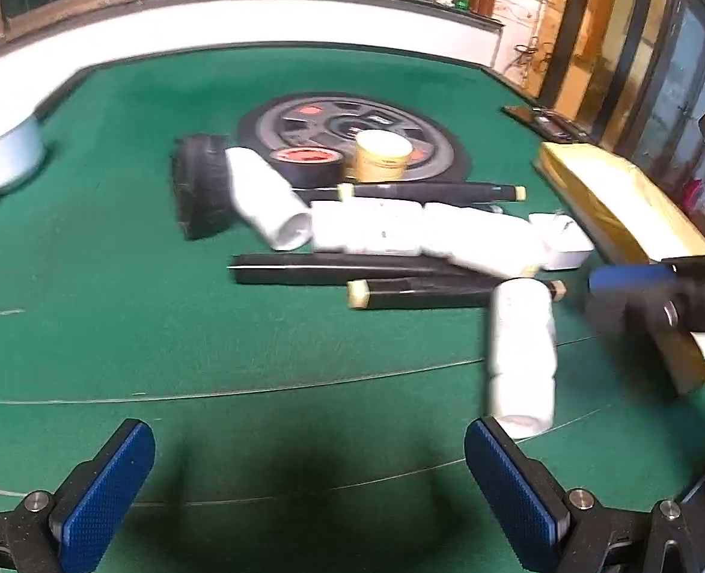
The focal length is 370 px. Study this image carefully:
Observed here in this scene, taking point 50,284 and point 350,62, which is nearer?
point 50,284

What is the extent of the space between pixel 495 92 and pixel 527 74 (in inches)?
47.34

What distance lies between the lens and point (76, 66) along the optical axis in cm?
85.6

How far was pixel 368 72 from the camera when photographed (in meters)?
0.514

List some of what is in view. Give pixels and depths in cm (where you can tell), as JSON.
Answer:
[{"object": "black round dial", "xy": [351, 125]}, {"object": "white cup", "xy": [12, 156], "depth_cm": 20.2}, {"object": "green felt table", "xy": [45, 303], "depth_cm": 16.2}, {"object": "white bottle", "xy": [267, 201], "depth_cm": 20.5}, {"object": "long gold box", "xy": [622, 219]}, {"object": "yellow roll", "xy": [381, 156], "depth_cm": 25.5}]

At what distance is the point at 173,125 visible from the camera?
0.319 metres

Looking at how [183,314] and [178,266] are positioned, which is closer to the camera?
[183,314]

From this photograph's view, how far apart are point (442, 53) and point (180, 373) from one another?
1.580m

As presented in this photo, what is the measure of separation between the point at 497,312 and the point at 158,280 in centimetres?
18.8

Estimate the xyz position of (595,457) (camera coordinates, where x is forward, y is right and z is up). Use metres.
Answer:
(0.156, 0.139, -0.089)

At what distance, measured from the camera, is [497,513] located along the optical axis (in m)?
0.081

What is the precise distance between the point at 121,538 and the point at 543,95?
1922 millimetres

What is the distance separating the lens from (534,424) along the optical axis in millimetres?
149

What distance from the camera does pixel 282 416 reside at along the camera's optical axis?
15.1 cm

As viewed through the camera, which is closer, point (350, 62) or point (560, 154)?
point (560, 154)

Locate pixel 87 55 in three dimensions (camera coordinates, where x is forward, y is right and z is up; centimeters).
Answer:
(84.8, -87.6, 83.9)

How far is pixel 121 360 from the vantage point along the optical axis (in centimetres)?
15.2

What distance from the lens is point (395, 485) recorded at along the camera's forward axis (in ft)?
0.455
